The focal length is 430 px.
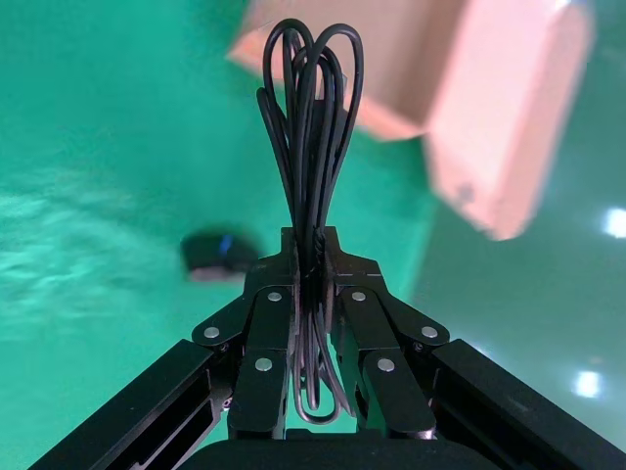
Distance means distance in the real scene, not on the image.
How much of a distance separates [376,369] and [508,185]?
0.482 meters

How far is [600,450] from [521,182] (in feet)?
1.637

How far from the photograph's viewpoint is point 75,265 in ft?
1.070

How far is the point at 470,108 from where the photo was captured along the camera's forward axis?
1.527 ft

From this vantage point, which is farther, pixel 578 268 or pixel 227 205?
pixel 578 268

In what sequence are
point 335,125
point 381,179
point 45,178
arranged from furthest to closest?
point 381,179 → point 45,178 → point 335,125

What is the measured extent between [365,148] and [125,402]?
37.9 centimetres

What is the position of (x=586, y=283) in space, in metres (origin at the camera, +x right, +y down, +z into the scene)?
(0.365, 0.065, 0.594)

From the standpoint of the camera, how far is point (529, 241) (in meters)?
0.540

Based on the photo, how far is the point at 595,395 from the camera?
0.621m

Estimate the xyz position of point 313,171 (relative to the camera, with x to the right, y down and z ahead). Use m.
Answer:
(0.000, -0.020, 0.137)

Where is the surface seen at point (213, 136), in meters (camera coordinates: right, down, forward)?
(-0.086, -0.084, 0.362)

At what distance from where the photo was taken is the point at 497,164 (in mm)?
501

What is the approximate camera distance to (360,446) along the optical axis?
2.58 inches

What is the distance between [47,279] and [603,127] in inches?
26.47

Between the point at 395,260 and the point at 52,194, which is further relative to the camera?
the point at 395,260

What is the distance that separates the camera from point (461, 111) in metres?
0.458

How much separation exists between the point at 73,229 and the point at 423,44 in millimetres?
358

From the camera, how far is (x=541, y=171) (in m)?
0.532

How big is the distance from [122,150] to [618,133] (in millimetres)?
628

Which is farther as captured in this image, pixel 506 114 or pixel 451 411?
pixel 506 114

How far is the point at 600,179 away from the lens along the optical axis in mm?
592

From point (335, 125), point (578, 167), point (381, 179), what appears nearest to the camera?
point (335, 125)
